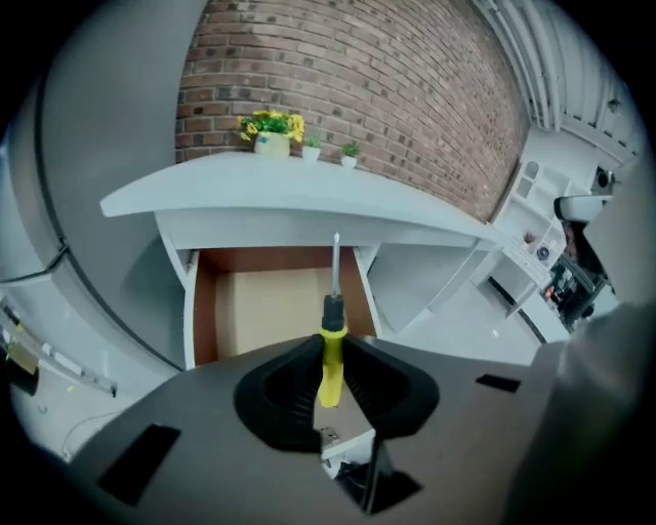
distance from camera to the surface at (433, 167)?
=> The camera's distance to the surface at (433, 167) comes out to 797 mm.
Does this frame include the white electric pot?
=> No.
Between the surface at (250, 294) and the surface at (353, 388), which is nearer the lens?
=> From the camera's viewpoint, the closer of the surface at (353, 388) and the surface at (250, 294) is the surface at (353, 388).
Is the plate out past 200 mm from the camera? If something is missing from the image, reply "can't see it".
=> can't see it
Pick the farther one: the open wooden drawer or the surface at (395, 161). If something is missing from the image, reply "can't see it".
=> Measured from the camera, the farther of the open wooden drawer and the surface at (395, 161) is the surface at (395, 161).
